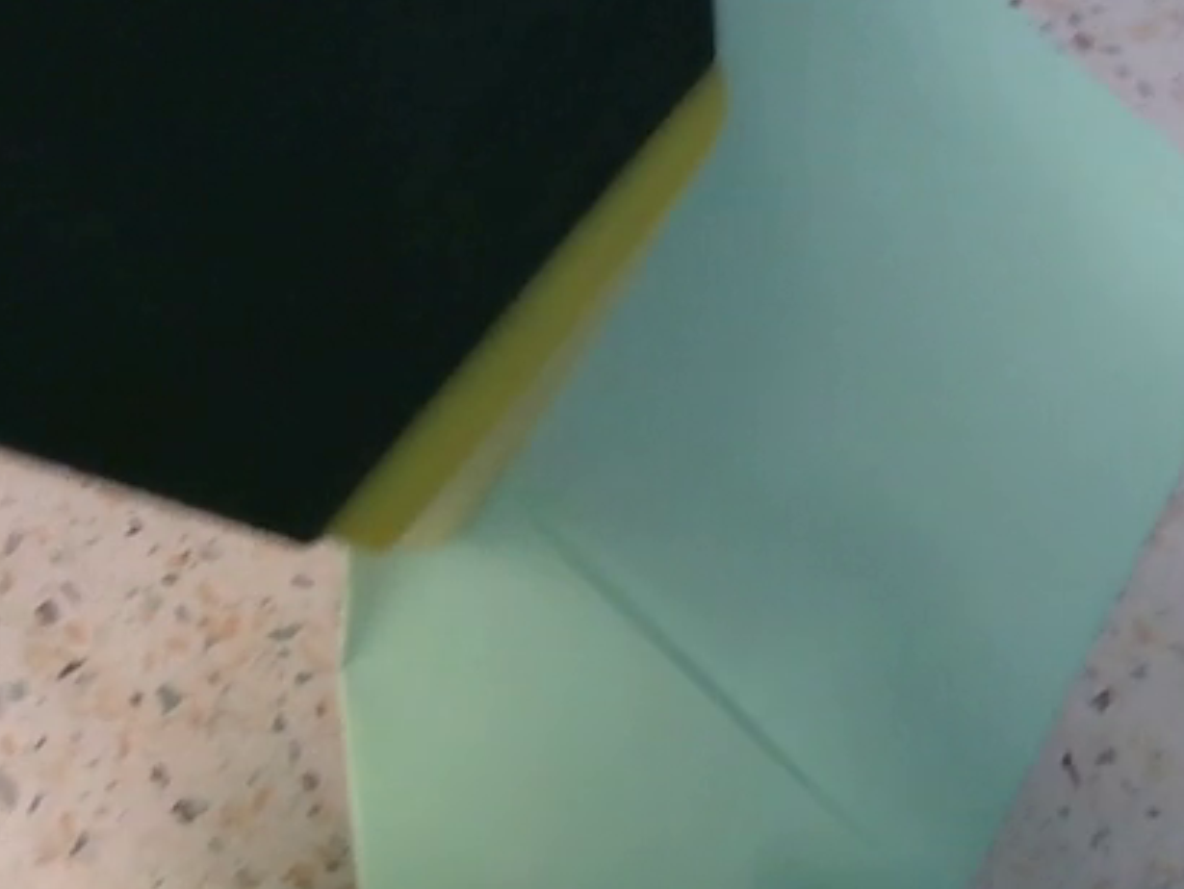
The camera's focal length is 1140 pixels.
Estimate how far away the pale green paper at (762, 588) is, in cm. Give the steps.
True size ≈ 7.5 cm
Endpoints: (517, 467), (1044, 729)
Size in pixels = √((1044 - 517)² + (729 - 467)²) = 589 px
Distance = focal length · true size / size in pixels = 1140 · 7.5 / 589 = 14.5 cm
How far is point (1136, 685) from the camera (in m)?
0.15
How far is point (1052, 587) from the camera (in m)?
0.15
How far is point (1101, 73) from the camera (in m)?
0.17
